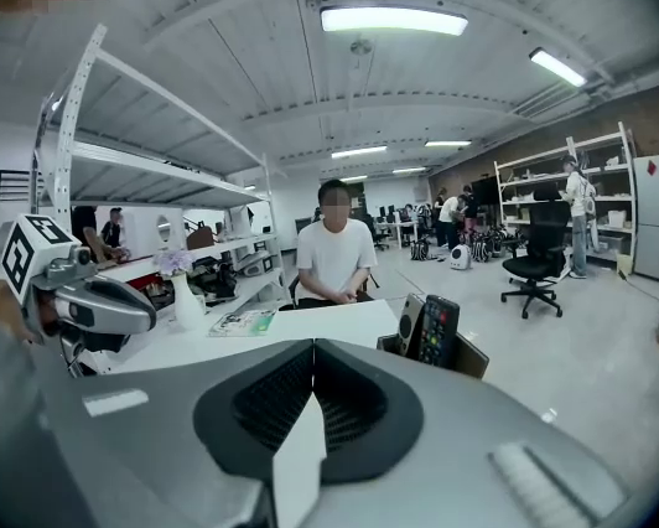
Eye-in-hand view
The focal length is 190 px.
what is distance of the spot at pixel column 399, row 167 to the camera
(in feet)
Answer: 16.0 ft.
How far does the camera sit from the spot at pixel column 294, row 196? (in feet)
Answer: 17.4 ft.
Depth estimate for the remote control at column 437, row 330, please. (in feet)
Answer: 0.6 ft.
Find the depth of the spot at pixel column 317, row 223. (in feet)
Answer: 4.0 ft.
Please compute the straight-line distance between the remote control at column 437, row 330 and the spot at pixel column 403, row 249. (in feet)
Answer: 16.6 ft.
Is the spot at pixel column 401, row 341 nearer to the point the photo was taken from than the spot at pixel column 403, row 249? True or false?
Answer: True.
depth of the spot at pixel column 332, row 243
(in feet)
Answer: 3.9 ft.
